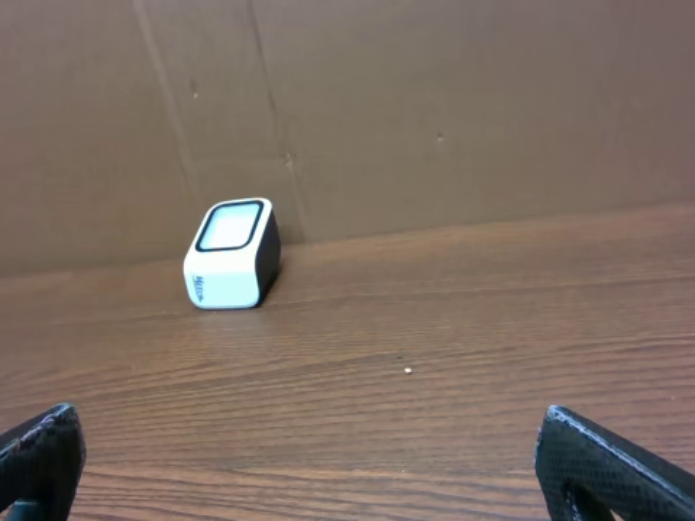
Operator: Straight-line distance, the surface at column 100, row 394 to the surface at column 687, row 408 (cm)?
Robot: 45.5
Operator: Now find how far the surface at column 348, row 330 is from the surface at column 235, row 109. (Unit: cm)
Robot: 33.0
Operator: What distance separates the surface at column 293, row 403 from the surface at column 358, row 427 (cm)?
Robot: 6.1
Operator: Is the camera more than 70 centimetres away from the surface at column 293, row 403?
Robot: No.
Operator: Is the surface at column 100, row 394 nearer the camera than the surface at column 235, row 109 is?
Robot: Yes.
